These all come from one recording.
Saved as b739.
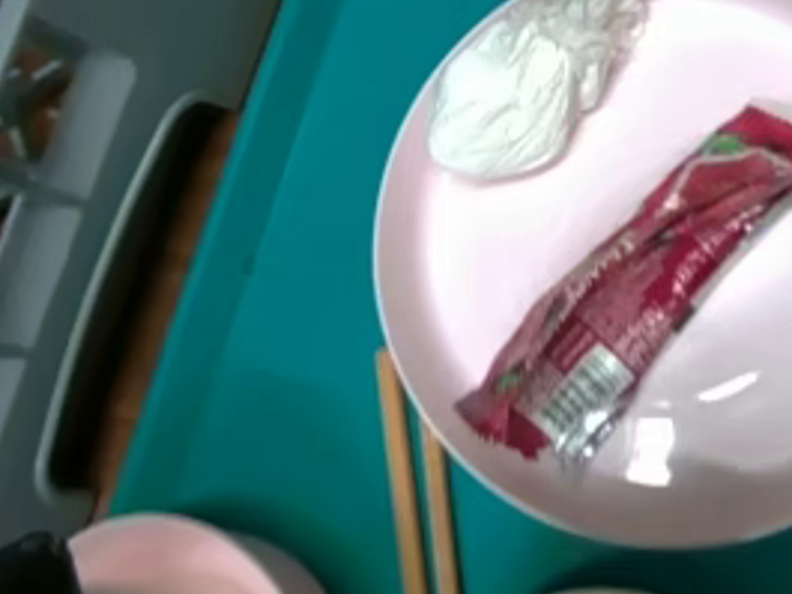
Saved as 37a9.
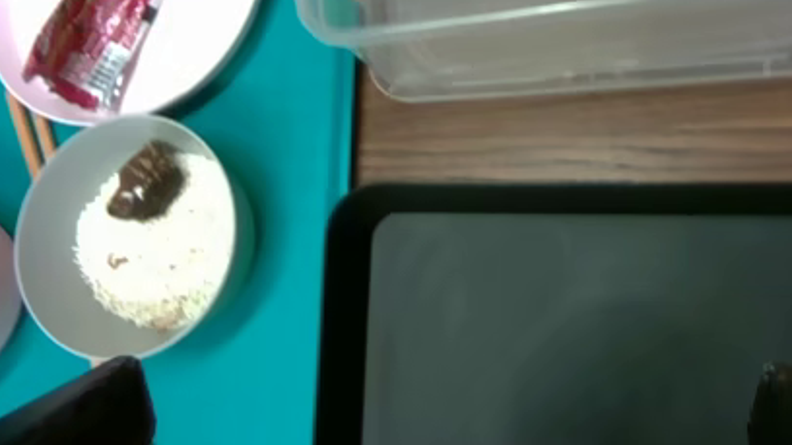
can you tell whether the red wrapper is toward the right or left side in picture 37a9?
left
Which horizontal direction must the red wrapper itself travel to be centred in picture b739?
left
